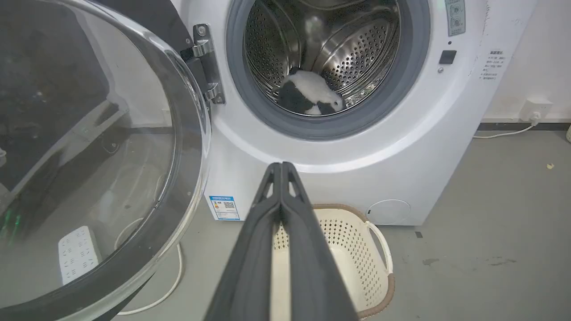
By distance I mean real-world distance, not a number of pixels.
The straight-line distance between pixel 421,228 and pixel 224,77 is 673 millimetres.
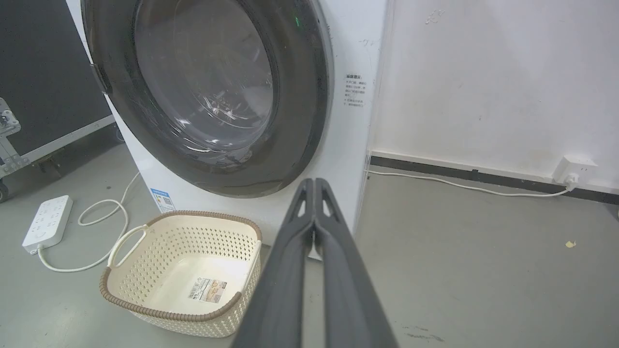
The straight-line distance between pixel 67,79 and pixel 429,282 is 1492 millimetres.
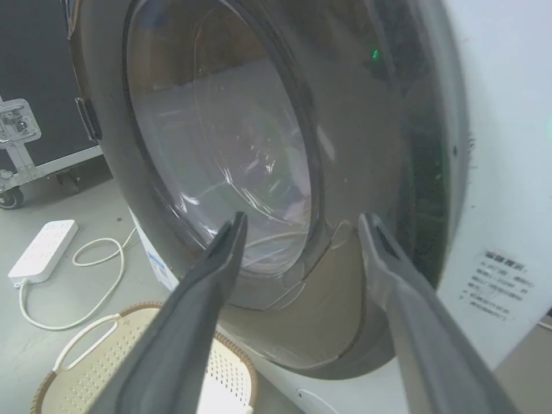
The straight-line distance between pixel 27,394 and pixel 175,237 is 484 millimetres.
